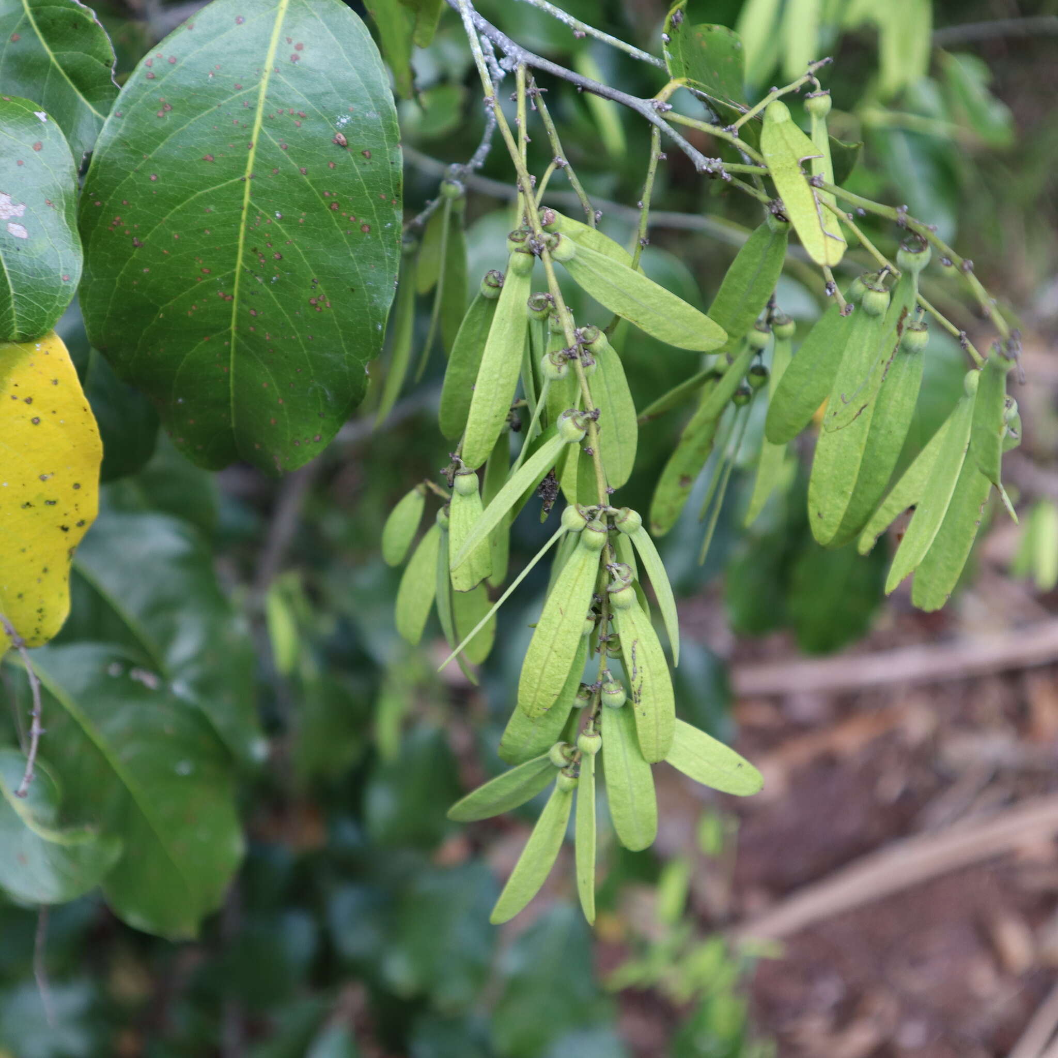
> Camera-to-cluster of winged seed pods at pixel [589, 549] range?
Approximately 26.1 cm.
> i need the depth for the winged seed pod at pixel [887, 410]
Approximately 27.9 cm.
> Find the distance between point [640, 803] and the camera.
Approximately 27.3 cm.
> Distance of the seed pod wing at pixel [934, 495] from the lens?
Approximately 27.8 cm.
